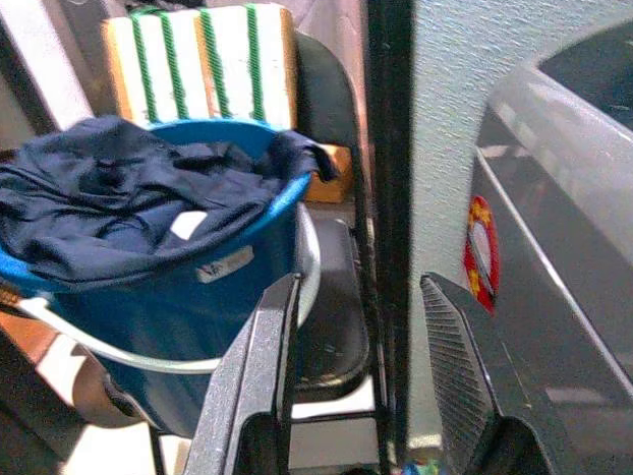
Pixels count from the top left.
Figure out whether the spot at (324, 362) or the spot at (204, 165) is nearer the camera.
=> the spot at (204, 165)
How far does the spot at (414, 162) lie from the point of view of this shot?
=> 418 millimetres
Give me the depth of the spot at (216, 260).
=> 319 millimetres
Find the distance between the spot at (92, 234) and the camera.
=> 360 millimetres
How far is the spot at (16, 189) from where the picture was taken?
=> 385 millimetres
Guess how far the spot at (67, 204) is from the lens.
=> 389 millimetres
